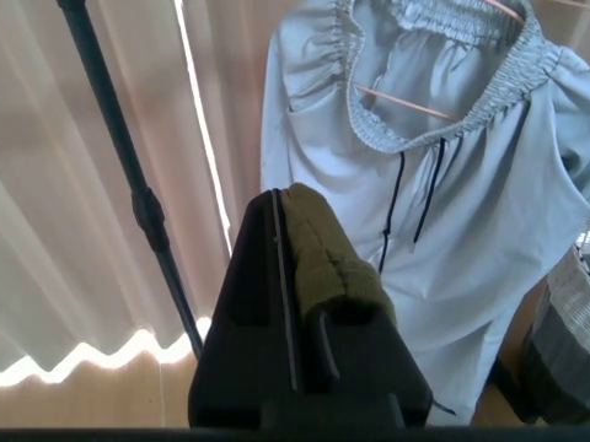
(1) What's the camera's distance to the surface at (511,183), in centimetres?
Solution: From the viewpoint of this photo, the surface at (511,183) is 40.7 cm away.
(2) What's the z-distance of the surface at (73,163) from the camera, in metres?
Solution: In this image, the depth of the surface at (73,163) is roughly 0.625 m.
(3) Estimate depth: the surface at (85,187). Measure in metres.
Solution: The depth of the surface at (85,187) is 0.662 m.
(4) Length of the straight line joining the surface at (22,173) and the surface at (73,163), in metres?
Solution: The 3D distance between the surface at (22,173) and the surface at (73,163) comes to 0.081 m.
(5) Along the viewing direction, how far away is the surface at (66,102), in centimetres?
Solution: The surface at (66,102) lies at roughly 55.7 cm from the camera.
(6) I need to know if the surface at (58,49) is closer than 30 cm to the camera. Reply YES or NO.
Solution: NO
